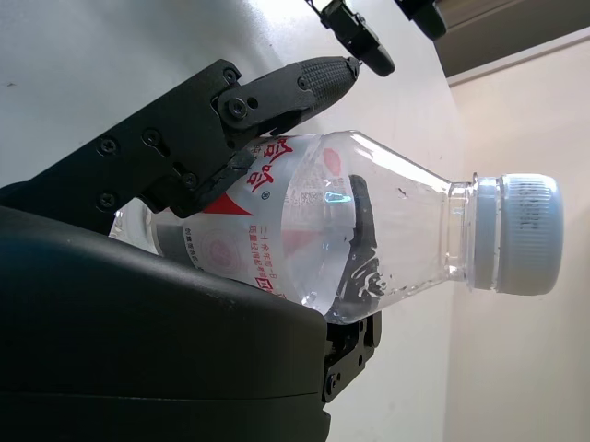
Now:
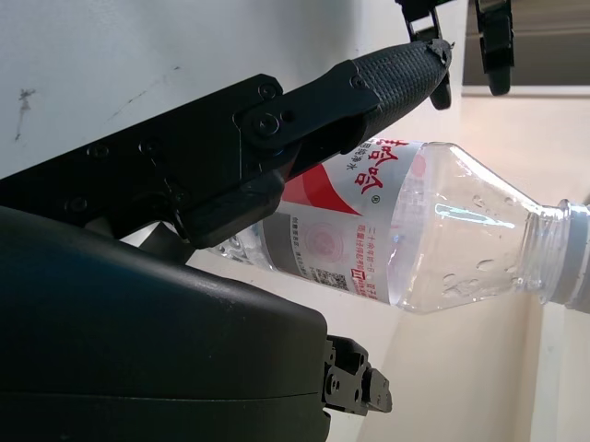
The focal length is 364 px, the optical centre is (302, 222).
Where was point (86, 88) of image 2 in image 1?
out of view
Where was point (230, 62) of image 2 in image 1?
[94, 86]
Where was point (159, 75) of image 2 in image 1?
out of view
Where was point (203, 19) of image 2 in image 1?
[40, 49]
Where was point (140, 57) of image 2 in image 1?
out of view
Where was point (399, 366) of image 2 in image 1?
[471, 392]
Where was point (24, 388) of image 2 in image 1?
on the gripper
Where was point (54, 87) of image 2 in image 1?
out of view
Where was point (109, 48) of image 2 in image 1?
out of view
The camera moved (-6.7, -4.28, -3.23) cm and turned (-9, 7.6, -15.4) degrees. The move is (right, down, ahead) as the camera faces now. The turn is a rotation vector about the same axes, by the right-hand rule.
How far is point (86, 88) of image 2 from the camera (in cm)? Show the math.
In image 1: out of view, so can't triangulate
Depth by eye: about 12.9 cm
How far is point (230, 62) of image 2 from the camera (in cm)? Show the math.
In image 1: (94, 86)
Lens distortion: small
Corrected for the turn = (94, 86) rotated by (9, -7.6, 15.4) degrees = (63, -69)
Shift in x = 63 - 230 = -167 px
Pixels from centre = 63 - 302 = -239 px
Depth = (focal length * move right - pixels from centre * move ahead) / shift = (364 * (-6.7) - (-239) * (-3.23)) / (-167) = (-2438.8 - 771.97) / (-167) = -3210.77 / (-167) = 19.2 cm
